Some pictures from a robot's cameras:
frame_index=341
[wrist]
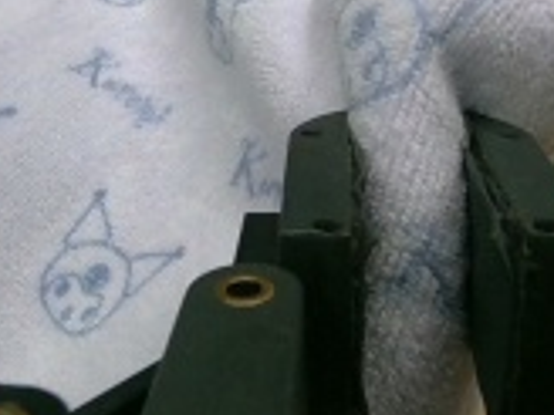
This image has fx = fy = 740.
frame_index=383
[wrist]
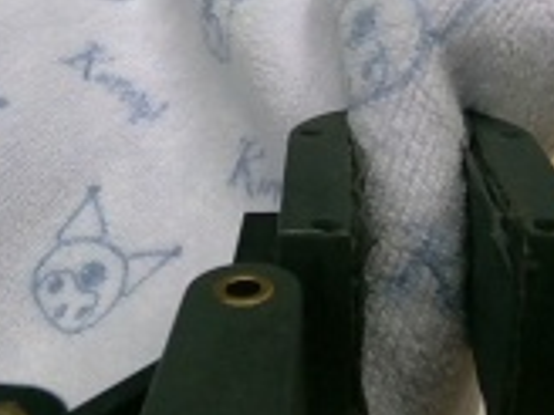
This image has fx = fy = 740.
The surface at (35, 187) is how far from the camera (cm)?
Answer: 13.1 centimetres
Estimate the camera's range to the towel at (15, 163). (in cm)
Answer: 13.3 centimetres
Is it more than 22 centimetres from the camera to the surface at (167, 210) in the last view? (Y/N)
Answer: N
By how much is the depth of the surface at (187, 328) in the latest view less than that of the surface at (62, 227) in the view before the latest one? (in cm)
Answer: 5.7 centimetres
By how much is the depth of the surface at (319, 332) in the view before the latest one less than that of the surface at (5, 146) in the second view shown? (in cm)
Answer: 5.6 centimetres
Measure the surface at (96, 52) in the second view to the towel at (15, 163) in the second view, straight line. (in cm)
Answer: 3.1 centimetres
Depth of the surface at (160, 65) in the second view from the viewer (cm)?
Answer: 14.5 centimetres
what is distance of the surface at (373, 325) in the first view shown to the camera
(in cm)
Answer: 8.7 centimetres
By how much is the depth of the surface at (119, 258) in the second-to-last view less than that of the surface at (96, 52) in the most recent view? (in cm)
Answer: 3.4 centimetres
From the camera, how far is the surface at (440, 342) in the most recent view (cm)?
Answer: 8.8 centimetres
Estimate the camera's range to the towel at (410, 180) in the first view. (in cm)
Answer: 8.9 centimetres
